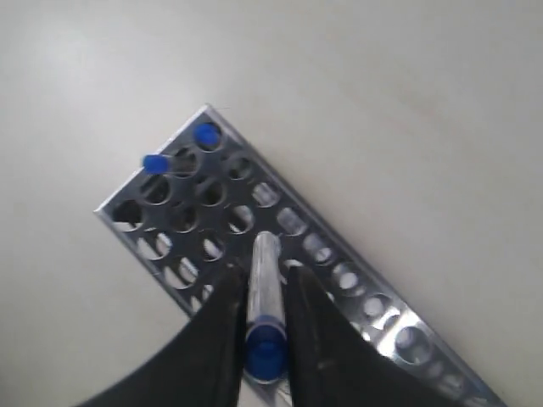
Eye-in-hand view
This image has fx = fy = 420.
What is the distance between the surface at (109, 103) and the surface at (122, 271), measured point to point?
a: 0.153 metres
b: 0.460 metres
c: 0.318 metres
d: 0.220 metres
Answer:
a
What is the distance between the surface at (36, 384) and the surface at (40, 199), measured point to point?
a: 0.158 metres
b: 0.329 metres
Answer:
a
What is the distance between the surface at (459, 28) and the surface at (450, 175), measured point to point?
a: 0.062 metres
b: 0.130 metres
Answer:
b
